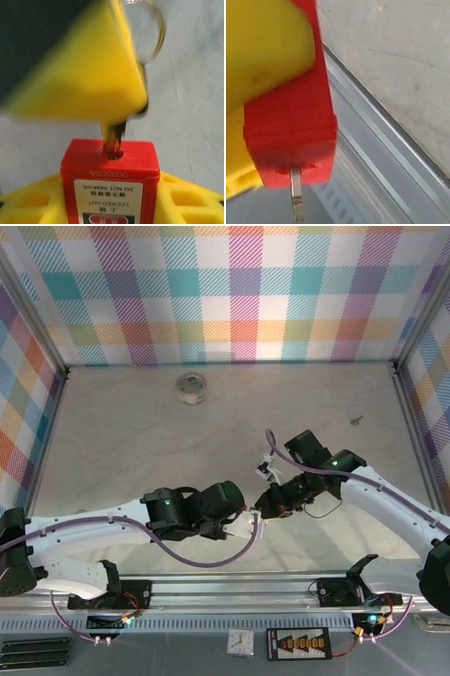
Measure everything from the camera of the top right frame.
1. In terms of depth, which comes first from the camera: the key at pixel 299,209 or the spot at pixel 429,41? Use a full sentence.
The key at pixel 299,209 and the spot at pixel 429,41 differ in depth, and the closer of them is the key at pixel 299,209.
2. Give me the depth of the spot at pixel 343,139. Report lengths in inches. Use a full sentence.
The camera is separated from the spot at pixel 343,139 by 13.2 inches.
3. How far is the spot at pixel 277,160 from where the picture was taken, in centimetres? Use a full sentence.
From where the picture was taken, the spot at pixel 277,160 is about 8.5 centimetres away.
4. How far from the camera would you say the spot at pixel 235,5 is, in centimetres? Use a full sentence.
The camera is separated from the spot at pixel 235,5 by 7.3 centimetres.
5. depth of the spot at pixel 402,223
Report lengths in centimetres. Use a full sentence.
From where the picture was taken, the spot at pixel 402,223 is about 29.6 centimetres away.
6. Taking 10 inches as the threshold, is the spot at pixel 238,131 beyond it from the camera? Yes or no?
No.
